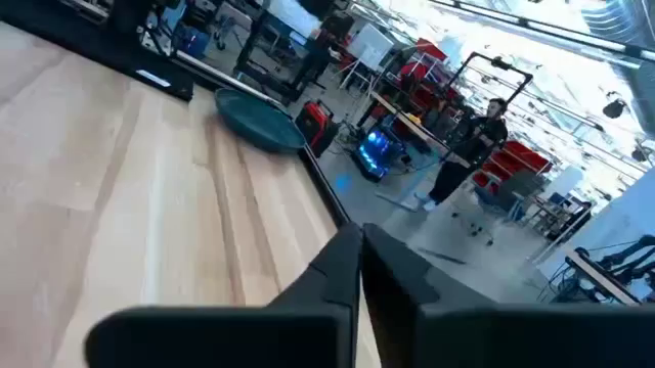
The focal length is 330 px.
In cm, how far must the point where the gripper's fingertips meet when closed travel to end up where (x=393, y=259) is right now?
3.4

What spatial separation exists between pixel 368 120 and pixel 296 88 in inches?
34.45

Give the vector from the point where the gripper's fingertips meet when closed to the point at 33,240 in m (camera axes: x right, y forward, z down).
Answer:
(-0.217, 0.121, 0.021)

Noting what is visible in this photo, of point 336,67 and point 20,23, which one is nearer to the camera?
point 20,23

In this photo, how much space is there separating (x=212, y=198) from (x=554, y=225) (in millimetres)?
4248

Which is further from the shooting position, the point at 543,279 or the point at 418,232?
the point at 543,279

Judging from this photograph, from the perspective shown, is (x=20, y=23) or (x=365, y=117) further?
(x=365, y=117)

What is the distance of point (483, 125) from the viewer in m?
3.062

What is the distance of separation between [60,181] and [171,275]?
0.129 metres

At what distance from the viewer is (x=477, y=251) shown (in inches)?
137.44

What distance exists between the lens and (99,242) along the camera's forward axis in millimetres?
259

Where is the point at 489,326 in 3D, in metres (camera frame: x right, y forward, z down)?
(0.018, 0.036, 0.016)

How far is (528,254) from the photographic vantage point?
13.223ft

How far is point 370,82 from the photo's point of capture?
11.638ft

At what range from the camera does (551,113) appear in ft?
12.595

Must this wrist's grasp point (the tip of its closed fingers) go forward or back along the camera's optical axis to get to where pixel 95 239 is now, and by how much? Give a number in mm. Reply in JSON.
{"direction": "forward", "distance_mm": 150}

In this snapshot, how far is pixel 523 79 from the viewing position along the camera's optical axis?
345.6cm

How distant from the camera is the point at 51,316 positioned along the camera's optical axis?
7.87 inches

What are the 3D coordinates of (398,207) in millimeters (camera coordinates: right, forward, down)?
(712, 3251, 215)

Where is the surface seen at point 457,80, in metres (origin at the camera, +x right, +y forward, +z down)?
(1.501, 3.746, -1.198)

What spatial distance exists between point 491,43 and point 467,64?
690 millimetres

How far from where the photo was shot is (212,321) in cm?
3.4

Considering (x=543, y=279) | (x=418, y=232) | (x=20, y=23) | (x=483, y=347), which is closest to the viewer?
(x=483, y=347)

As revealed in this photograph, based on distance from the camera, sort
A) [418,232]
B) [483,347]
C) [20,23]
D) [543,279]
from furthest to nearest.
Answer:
[543,279], [418,232], [20,23], [483,347]

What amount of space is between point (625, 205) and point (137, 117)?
4.507m

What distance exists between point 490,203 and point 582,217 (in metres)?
0.929

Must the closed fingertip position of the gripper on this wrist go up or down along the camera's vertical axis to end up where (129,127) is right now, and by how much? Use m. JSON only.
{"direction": "up", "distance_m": 0.091}
